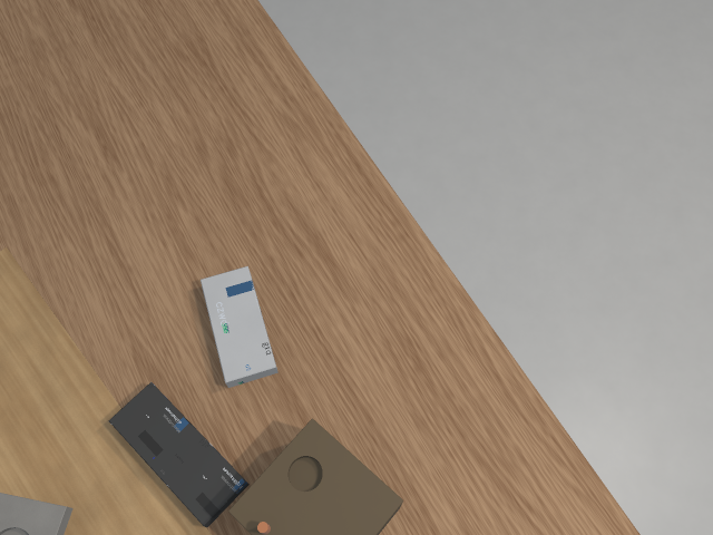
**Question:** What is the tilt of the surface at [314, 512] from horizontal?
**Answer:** 0 degrees

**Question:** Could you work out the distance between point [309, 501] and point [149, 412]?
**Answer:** 7 inches

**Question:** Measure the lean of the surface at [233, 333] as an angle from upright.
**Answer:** 90 degrees

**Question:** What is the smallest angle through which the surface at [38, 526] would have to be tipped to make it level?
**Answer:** 0 degrees

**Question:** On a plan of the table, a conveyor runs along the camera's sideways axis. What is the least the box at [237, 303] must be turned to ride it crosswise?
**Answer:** 17 degrees

